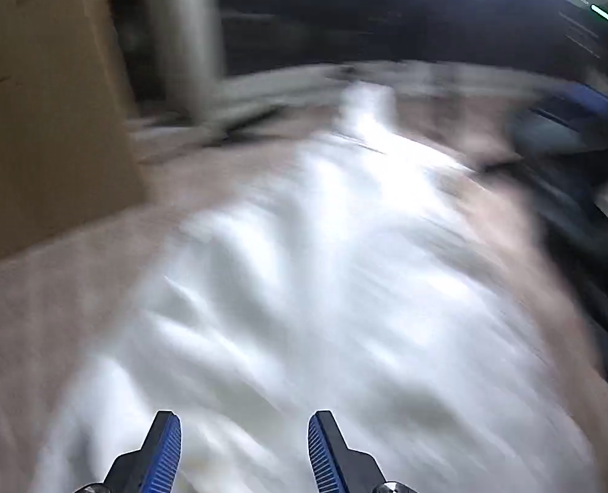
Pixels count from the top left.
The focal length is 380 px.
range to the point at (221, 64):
0.34 metres
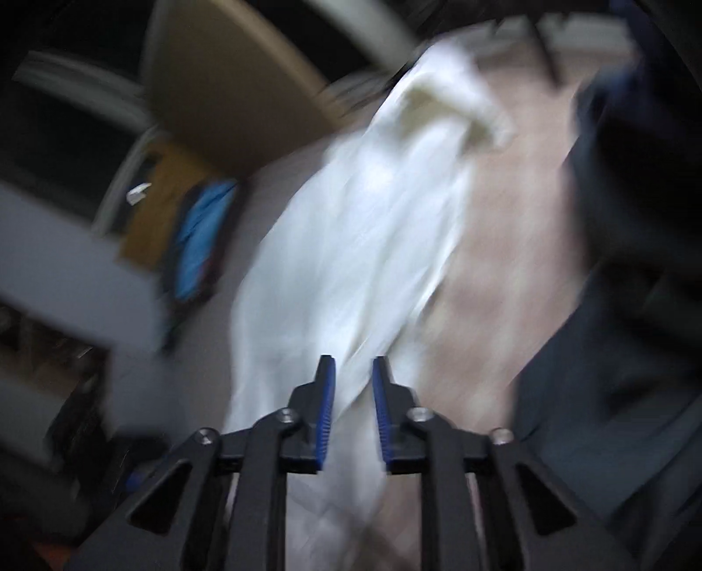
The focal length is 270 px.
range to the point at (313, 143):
0.42 metres
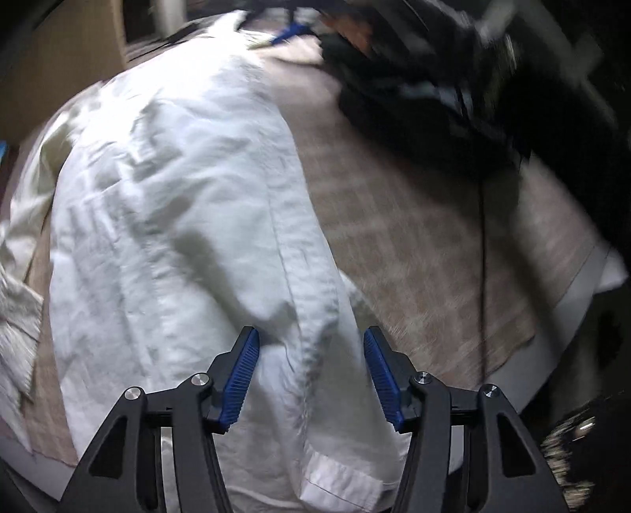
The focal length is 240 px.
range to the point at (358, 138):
0.20 metres
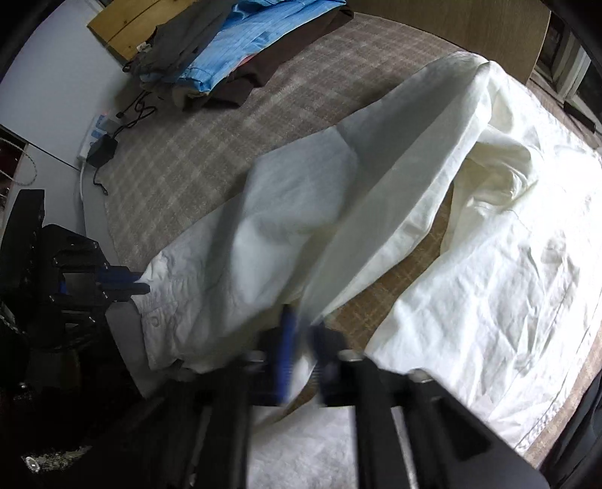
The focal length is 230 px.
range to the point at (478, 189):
0.14 metres
